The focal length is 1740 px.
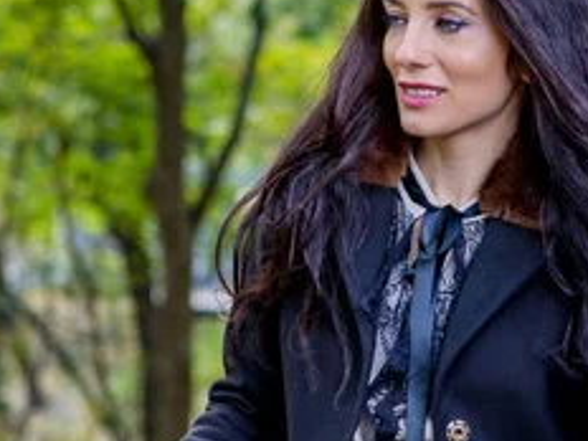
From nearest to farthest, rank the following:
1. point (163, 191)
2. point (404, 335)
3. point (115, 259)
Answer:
point (404, 335), point (163, 191), point (115, 259)

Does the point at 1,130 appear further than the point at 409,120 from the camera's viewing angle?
Yes

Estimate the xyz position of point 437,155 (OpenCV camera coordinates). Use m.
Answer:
(0.19, -0.09, 2.32)

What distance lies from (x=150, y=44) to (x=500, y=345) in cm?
811

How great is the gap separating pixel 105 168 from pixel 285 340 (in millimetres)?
11369

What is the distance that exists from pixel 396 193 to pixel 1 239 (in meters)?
14.0

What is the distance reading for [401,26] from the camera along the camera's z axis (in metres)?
2.29

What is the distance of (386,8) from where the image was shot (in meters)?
2.32

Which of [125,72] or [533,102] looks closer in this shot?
[533,102]

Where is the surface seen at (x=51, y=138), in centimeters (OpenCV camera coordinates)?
(-206, -70, 1475)

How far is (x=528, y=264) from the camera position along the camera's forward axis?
2162mm

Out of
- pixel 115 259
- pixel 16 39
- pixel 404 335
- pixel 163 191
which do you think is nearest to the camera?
pixel 404 335

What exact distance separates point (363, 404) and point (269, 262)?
0.25 m

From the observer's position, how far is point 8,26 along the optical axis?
12.3m

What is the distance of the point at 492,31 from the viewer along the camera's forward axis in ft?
7.31

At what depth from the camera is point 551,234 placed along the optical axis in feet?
7.11

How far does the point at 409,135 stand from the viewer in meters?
2.37

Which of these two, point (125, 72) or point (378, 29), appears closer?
point (378, 29)

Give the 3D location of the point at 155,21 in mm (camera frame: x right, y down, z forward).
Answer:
(-950, -1367, 11976)

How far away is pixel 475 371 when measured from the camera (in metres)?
2.10

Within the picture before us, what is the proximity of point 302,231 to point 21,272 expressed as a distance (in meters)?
16.0

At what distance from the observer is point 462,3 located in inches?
87.4

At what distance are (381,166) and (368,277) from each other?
204 millimetres
